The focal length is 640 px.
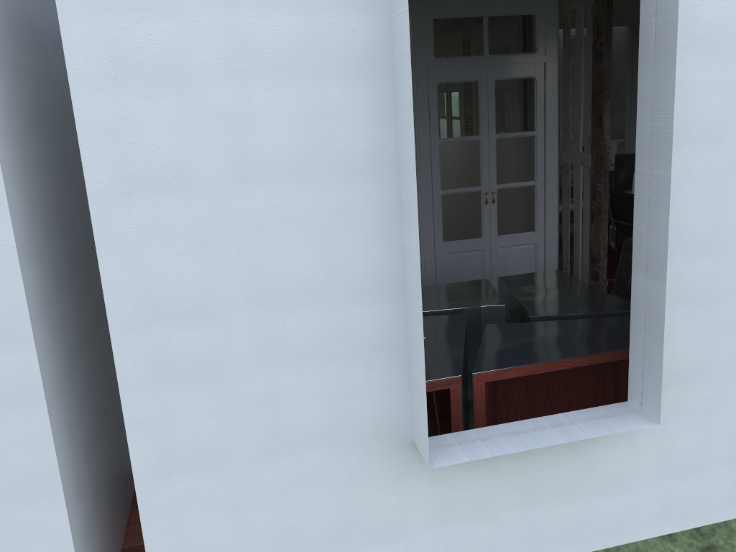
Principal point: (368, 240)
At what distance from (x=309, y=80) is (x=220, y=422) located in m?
1.25

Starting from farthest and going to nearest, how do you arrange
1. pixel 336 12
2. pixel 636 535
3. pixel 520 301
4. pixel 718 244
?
pixel 520 301, pixel 636 535, pixel 718 244, pixel 336 12

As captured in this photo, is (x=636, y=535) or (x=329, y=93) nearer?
(x=329, y=93)

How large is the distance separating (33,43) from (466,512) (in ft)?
8.37

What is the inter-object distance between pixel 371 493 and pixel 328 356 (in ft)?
2.01

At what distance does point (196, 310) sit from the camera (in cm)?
220

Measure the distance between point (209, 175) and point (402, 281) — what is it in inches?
31.0

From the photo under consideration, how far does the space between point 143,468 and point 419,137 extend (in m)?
3.58

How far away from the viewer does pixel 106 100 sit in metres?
2.00

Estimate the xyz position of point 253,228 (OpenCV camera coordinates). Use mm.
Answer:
(-394, -42, 2187)

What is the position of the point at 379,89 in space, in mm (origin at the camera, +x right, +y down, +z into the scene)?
(41, -518, 2185)

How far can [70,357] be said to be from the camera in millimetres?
2502

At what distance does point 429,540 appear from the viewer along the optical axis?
103 inches

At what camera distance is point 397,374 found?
2.42 meters

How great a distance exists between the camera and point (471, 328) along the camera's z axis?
407cm

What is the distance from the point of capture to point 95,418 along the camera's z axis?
280 centimetres

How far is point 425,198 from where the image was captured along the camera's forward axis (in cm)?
533

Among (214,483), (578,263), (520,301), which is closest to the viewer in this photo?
(214,483)

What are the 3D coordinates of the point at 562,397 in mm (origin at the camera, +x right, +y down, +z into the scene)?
(1150, 927, 3764)

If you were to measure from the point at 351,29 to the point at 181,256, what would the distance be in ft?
3.11

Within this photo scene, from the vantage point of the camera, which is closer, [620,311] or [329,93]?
[329,93]

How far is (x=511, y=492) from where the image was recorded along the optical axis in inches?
104

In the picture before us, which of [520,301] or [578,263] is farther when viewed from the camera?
[578,263]
